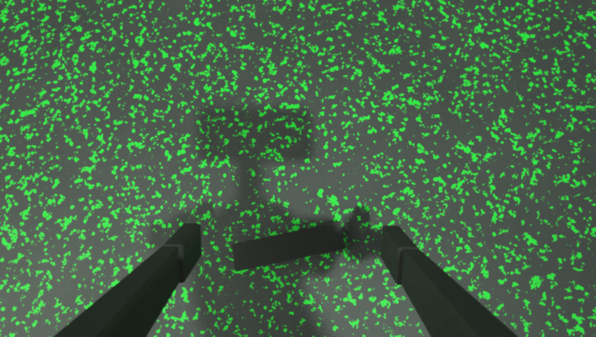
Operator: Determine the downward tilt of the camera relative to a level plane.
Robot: 77°
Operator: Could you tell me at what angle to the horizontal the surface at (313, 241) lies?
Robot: 0°
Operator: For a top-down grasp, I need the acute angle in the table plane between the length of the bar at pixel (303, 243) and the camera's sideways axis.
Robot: 12°
